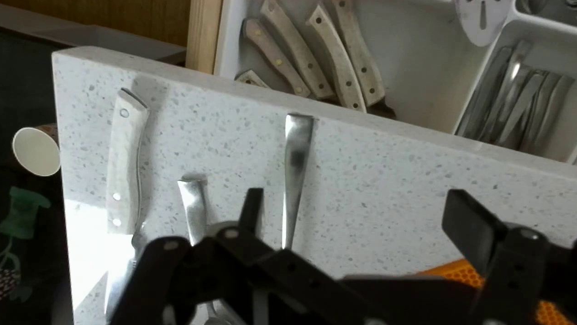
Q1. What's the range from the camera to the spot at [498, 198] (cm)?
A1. Around 23.3 centimetres

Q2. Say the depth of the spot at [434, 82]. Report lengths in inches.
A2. Around 13.7 inches

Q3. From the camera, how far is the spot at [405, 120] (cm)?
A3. Around 37.0 centimetres

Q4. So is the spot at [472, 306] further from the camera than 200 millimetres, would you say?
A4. No

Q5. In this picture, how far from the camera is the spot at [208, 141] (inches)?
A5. Around 9.3 inches

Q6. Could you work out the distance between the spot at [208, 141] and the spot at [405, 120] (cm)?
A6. Around 23.1 centimetres

